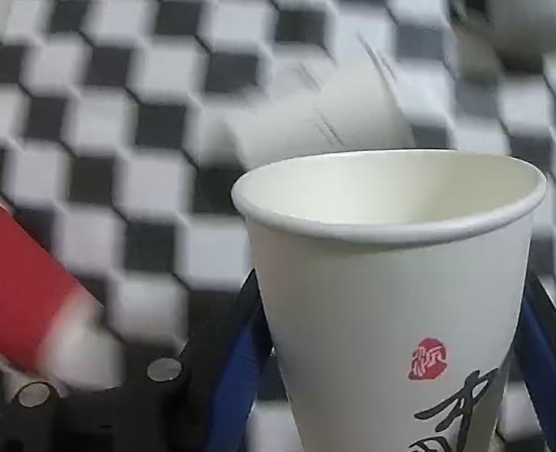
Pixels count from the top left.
(1) Along the viewing direction, how far away is point <299, 309>?
A) 30.3 centimetres B) 13.3 centimetres C) 8.8 centimetres D) 20.1 centimetres
Solution: C
(2) What distance is point <429, 249> from the camera at?
A) 7.2 centimetres B) 4.3 centimetres C) 1.6 centimetres D) 2.6 centimetres
Solution: A
(3) What depth does the camera see point <293, 133> at?
A) 25.3 centimetres B) 40.4 centimetres
Solution: A
